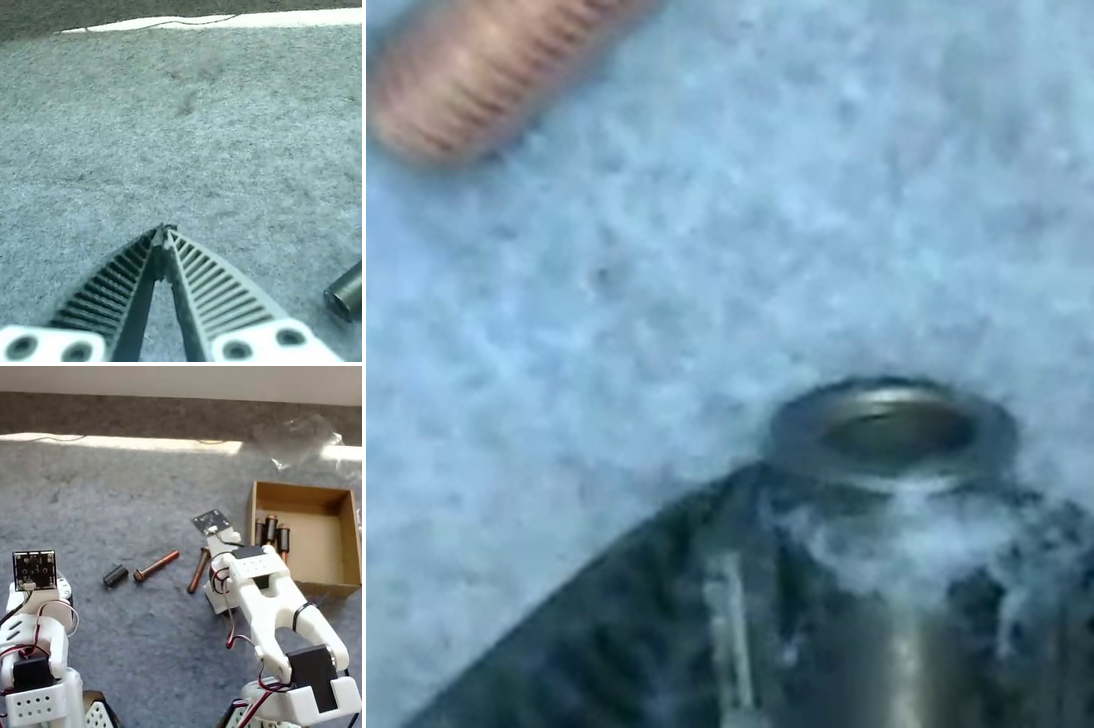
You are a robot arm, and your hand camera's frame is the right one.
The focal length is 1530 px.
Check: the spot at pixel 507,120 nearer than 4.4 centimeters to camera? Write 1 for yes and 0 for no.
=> 0
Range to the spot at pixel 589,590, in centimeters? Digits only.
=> 10.9
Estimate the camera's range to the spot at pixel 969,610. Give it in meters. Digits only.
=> 0.107
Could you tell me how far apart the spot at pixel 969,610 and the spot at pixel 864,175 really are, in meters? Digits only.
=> 0.031
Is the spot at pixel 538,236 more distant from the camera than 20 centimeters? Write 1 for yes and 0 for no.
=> 0
